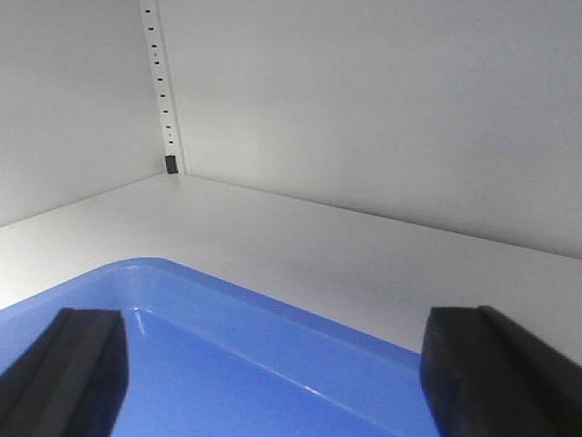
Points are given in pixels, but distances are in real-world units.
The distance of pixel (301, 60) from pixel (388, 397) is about 343 millimeters.
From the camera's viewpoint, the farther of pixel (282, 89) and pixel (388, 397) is pixel (282, 89).
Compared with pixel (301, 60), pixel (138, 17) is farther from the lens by 128 millimeters.
